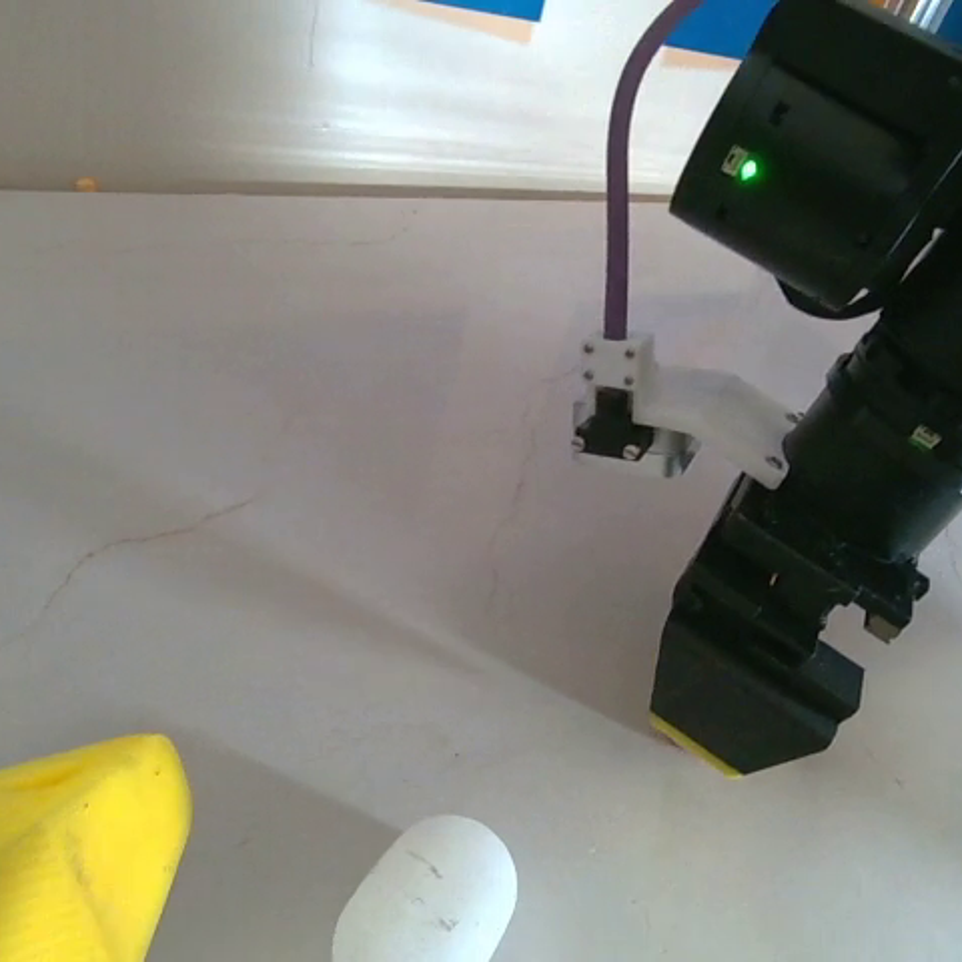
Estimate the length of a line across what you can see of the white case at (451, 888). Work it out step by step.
Actual size ≈ 4.4 cm
Opposite edges: (357, 888), (516, 888)
Size in the image = 516 − 357 = 159 px
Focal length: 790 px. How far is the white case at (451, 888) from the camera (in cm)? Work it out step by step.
Depth = focal length × actual size / size in the image = 790 × 4.4 / 159 = 21.9 cm
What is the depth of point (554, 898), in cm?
25.1
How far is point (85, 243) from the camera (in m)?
0.439
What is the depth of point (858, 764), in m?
0.325
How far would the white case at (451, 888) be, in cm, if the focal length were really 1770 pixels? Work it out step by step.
Depth = focal length × actual size / size in the image = 1770 × 4.4 / 159 = 49.0 cm
